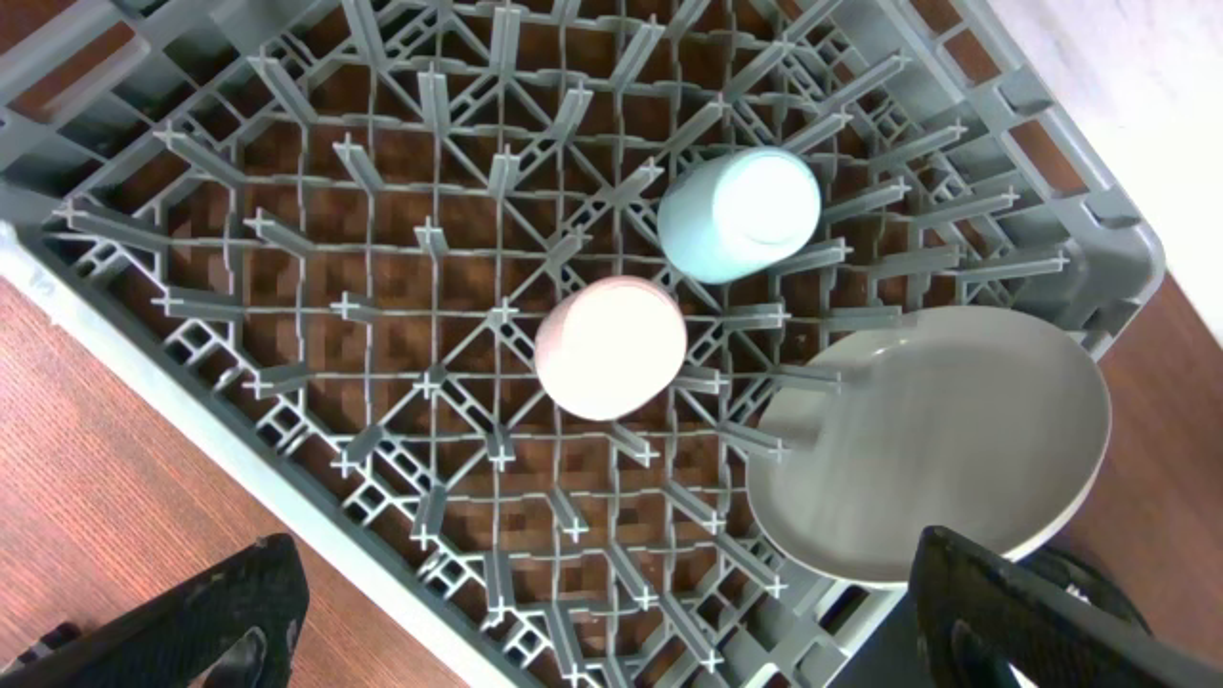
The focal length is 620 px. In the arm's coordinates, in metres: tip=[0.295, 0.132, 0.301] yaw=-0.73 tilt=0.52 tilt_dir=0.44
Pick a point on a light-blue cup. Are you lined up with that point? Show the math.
Light-blue cup: pixel (740, 207)
Going straight down, the gripper lands at: (506, 405)
Gap right in the image ≈ 0.108 m
Gap up in the image ≈ 0.106 m
Image right, in the arm's axes = (cos(yaw), sin(yaw)) = (cos(-0.73), sin(-0.73)) = (0.745, -0.667)
Image up, in the arm's axes = (-sin(yaw), cos(yaw)) = (0.667, 0.745)
Move = gap right × image right + gap up × image up = 0.108 × (0.745, -0.667) + 0.106 × (0.667, 0.745) = (0.151, 0.007) m
Goal = tip + move = (0.295, 0.132) + (0.151, 0.007) = (0.446, 0.139) m
Length of the move = √(0.151² + 0.007²) = 0.151 m
Lined up (within 0.02 m)? 0.151 ≥ 0.02, so no
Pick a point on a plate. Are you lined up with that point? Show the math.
Plate: pixel (958, 438)
Going straight down, the gripper lands at: (506, 405)
Gap right in the image ≈ 0.246 m
Gap up in the image ≈ -0.012 m
Image right, in the arm's axes = (cos(yaw), sin(yaw)) = (cos(-0.73), sin(-0.73)) = (0.745, -0.667)
Image up, in the arm's axes = (-sin(yaw), cos(yaw)) = (0.667, 0.745)
Move = gap right × image right + gap up × image up = 0.246 × (0.745, -0.667) + (-0.012) × (0.667, 0.745) = (0.175, -0.173) m
Goal = tip + move = (0.295, 0.132) + (0.175, -0.173) = (0.470, -0.041) m
Length of the move = √(0.175² + (-0.173)²) = 0.246 m
Lined up (within 0.02 m)? 0.246 ≥ 0.02, so no
